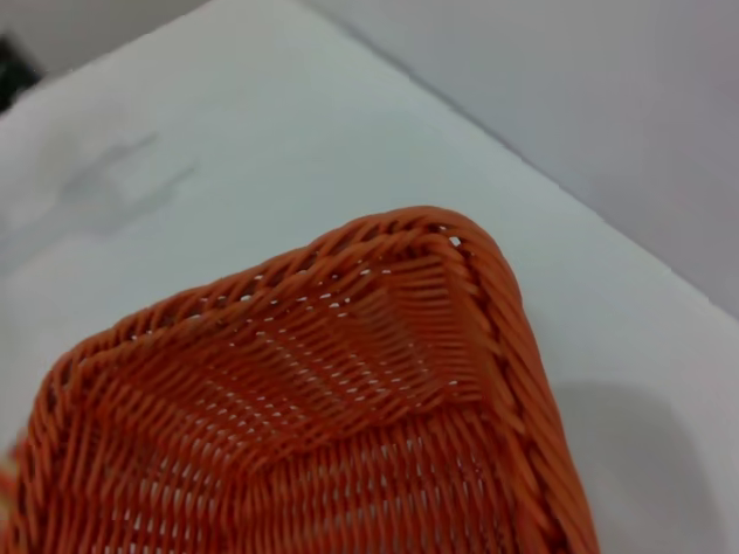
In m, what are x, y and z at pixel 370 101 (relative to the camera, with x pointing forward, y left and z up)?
(0.530, 0.000, 0.132)

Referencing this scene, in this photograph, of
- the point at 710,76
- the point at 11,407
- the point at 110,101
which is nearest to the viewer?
the point at 710,76

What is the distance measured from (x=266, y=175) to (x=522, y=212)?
7.28 inches

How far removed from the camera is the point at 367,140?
50.6 centimetres

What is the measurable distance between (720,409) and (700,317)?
51mm

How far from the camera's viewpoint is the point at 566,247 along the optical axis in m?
0.416

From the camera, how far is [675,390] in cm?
35.9

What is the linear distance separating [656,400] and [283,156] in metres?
0.301

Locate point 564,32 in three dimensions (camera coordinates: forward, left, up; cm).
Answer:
(34.3, -9.4, 11.8)

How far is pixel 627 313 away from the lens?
38.5 cm

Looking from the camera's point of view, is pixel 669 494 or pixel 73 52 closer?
pixel 669 494

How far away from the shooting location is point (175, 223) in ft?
1.636

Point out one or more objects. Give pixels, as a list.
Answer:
- orange basket [350,383]

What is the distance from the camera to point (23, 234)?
0.530 meters

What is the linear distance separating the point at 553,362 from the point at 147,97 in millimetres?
410

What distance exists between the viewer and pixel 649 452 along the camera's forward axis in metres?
0.344

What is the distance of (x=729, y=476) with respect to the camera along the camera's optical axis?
1.098ft

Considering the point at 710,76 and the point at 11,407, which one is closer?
the point at 710,76
